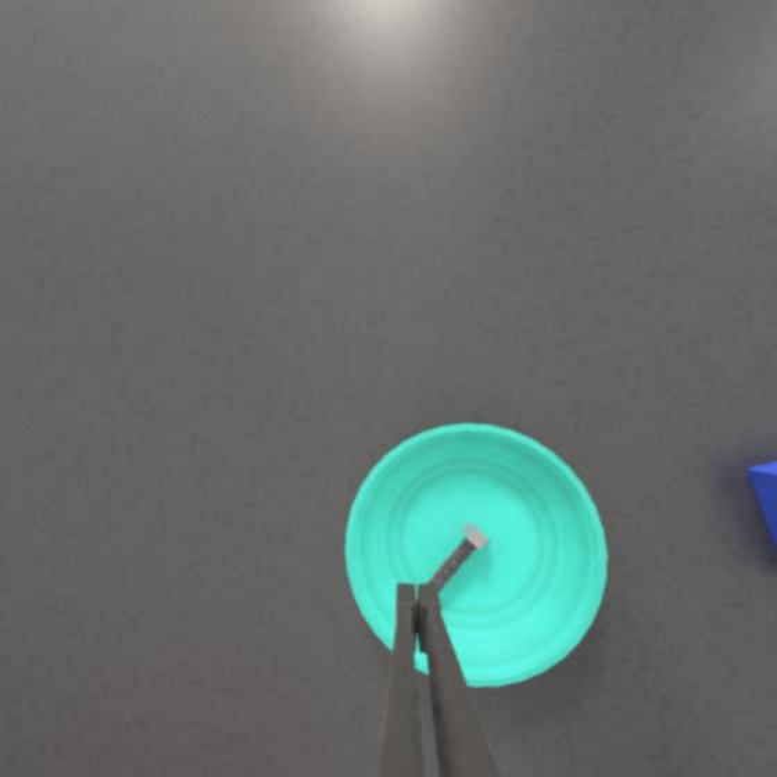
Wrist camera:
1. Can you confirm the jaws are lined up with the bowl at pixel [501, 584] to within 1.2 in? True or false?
false
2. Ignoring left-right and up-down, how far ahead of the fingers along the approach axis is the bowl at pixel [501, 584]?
~2.3 in
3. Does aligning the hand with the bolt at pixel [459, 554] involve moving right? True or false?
true
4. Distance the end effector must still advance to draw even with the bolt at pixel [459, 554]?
~2.1 in
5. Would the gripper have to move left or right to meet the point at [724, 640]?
right
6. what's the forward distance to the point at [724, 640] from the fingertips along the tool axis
~1.9 in
